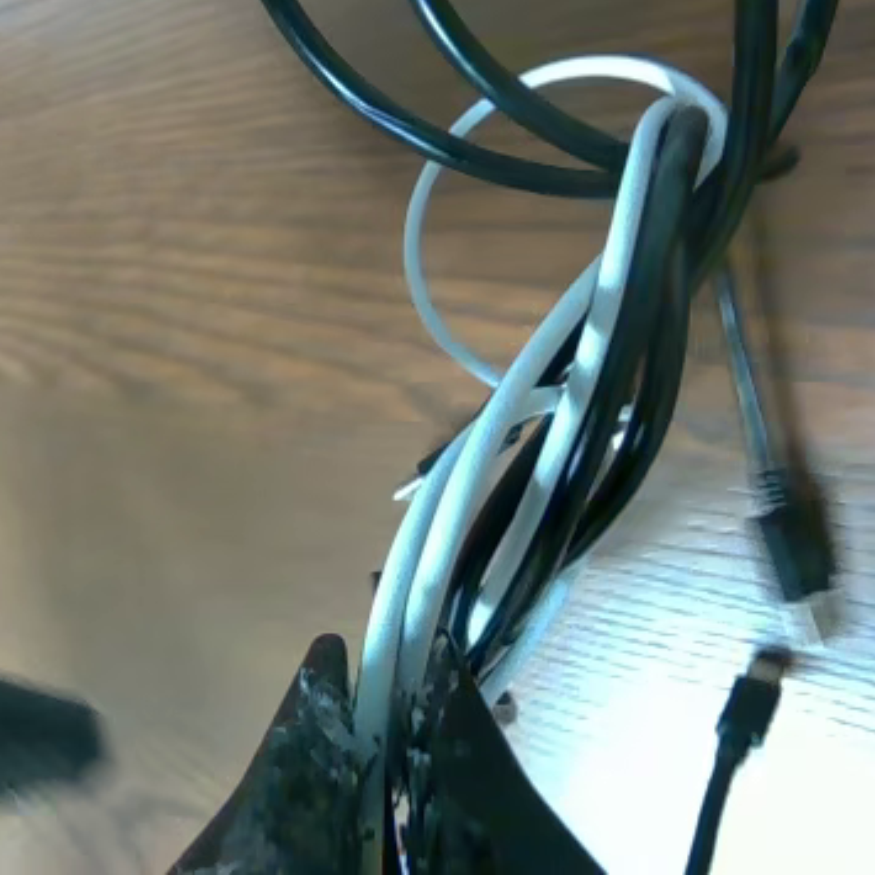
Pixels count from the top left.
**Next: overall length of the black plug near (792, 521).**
4.3 centimeters

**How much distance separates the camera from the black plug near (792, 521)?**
19.7 centimeters

